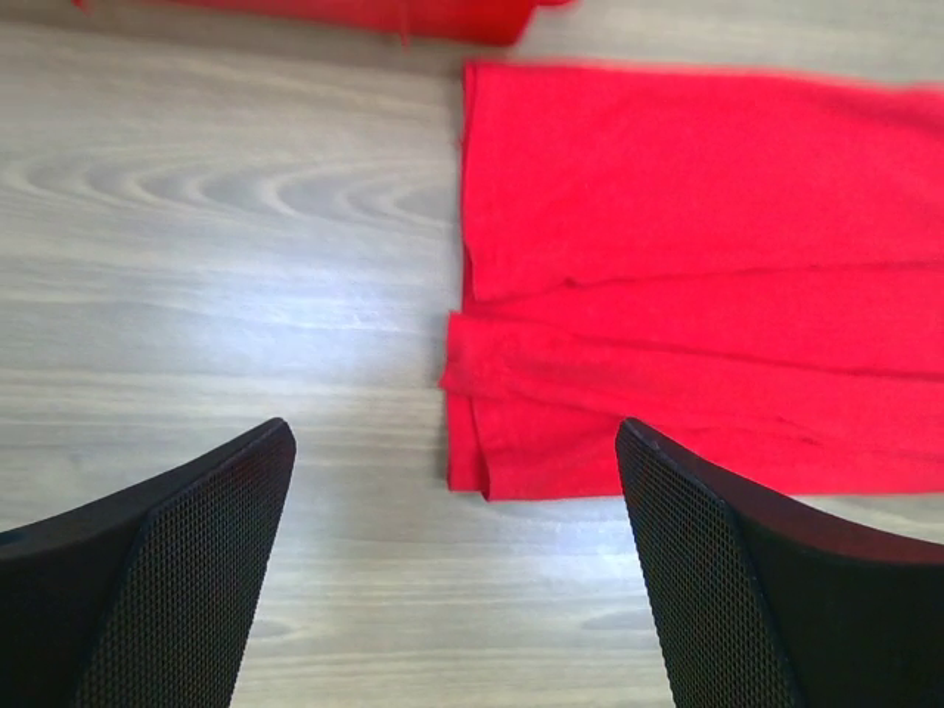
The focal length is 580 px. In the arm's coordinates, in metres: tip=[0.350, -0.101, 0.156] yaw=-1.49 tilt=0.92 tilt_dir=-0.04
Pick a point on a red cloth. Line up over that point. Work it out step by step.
Red cloth: pixel (705, 251)
Spot straight below the gripper: (420, 409)
Error right in the picture ≈ 0.150 m
Error up in the picture ≈ 0.081 m
Picture right, in the arm's axes = (cos(yaw), sin(yaw)) = (cos(-1.49), sin(-1.49)) = (0.081, -0.997)
Picture up, in the arm's axes = (-sin(yaw), cos(yaw)) = (0.997, 0.081)
Move = error right * picture right + error up * picture up = 0.150 * (0.081, -0.997) + 0.081 * (0.997, 0.081) = (0.093, -0.143) m
Target = tip + move = (0.350, -0.101) + (0.093, -0.143) = (0.443, -0.244) m
Length of the move = sqrt(0.093^2 + (-0.143)^2) = 0.171 m
Lined up to begin with (within 0.02 m)? 0.171 >= 0.02, so no
